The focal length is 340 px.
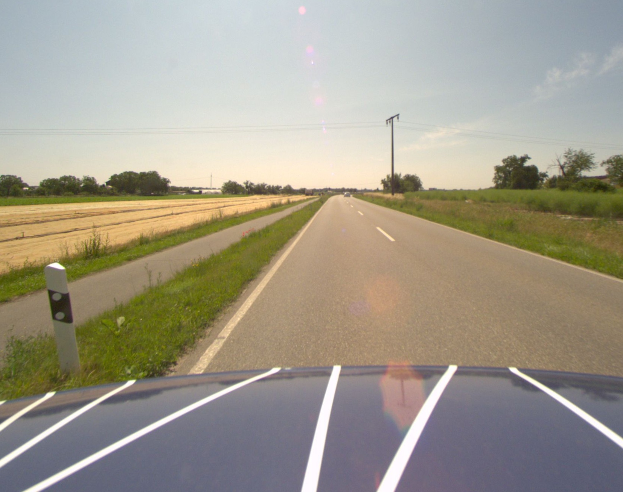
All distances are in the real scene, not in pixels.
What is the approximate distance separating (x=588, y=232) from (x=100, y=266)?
16.5 meters

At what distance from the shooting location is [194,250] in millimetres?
13422

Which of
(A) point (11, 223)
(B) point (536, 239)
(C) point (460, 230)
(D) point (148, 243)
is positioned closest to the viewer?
(B) point (536, 239)

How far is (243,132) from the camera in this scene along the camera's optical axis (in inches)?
1689

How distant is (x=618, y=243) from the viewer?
9.90 m

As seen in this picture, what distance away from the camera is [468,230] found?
42.7 ft

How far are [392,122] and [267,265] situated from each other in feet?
138

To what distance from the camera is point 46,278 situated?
937cm

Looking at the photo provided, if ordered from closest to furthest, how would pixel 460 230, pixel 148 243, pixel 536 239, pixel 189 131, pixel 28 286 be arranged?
pixel 28 286
pixel 536 239
pixel 460 230
pixel 148 243
pixel 189 131

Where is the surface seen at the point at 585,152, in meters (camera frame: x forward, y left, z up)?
(57.88, -50.81, 17.03)

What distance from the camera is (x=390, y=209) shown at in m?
28.1

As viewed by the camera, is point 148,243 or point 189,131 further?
point 189,131

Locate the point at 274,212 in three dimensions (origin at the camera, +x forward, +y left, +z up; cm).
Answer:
(3463, 356, 343)

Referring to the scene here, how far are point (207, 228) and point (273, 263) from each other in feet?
43.5

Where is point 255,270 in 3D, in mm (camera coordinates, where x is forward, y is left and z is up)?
(7228, 1099, -461)

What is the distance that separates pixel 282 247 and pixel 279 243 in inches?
9.6

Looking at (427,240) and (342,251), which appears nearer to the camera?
(342,251)

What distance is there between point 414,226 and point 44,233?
924 inches

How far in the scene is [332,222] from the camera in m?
18.2

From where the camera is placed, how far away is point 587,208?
69.3 ft

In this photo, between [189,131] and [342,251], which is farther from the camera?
[189,131]

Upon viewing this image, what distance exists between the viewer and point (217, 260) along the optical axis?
388 inches

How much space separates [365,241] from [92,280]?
756cm
